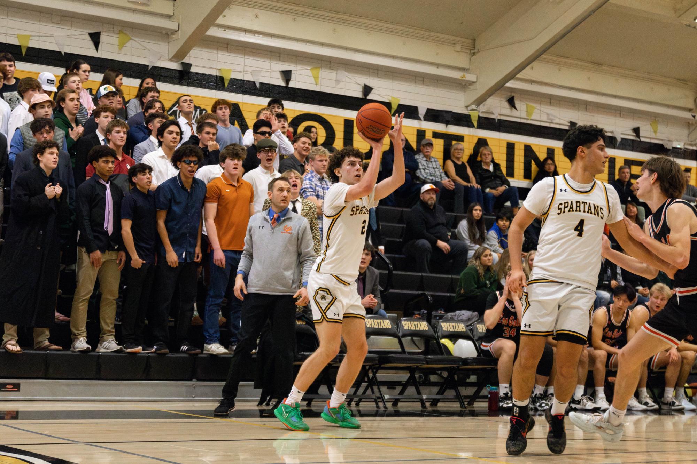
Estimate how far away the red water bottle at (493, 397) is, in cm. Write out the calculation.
Endpoints: (493, 386), (493, 412)
Actual size ≈ 26.5 cm
Size in the image = 412 - 386 = 26 px
Focal length ≈ 710 px
Depth = focal length · actual size / size in the image = 710 · 26.5 / 26 = 723.7 cm
